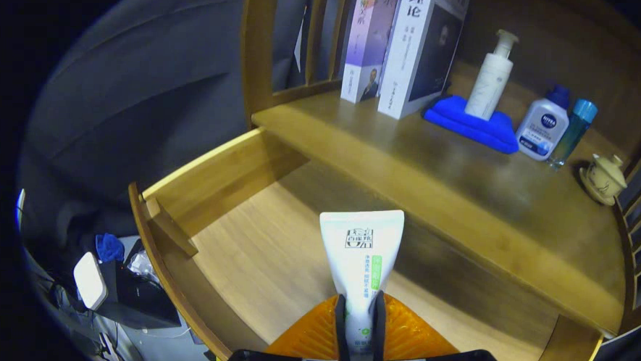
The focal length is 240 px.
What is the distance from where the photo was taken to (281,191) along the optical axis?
33.6cm

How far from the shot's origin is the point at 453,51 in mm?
280

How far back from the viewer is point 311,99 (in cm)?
33.5

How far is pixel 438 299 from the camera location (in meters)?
0.199

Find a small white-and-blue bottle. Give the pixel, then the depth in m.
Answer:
(543, 125), 0.205 m

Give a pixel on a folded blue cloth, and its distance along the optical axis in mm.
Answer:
[468,122], 261 mm

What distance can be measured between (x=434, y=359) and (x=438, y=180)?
0.178 metres

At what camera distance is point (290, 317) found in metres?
0.196

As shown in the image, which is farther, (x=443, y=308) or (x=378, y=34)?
(x=378, y=34)

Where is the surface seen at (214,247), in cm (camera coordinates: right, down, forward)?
(-13.4, 8.9, 26.2)

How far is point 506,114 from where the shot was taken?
12.50 inches

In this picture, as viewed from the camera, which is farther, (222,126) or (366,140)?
(222,126)

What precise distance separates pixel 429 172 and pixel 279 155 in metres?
0.207

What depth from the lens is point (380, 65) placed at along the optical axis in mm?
300

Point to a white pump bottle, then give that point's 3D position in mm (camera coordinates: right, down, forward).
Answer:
(491, 78), at (228, -178, 243)

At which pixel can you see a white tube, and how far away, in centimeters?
(361,259), 13.2 centimeters

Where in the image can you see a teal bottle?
(574, 130)

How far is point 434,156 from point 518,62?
0.982ft

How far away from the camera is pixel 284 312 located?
0.200 meters

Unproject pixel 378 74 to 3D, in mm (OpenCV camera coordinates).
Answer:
(76, -182, 311)

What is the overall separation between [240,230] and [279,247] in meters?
0.060

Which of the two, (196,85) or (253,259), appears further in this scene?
(196,85)

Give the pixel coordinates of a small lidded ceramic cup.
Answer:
(602, 178)
